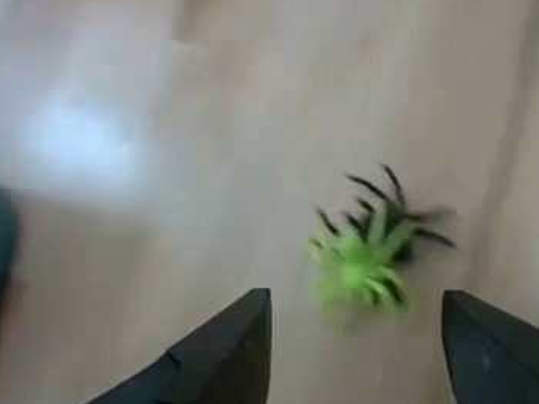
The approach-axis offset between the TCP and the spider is 1.9cm.
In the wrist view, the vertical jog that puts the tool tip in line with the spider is 0.6cm up.
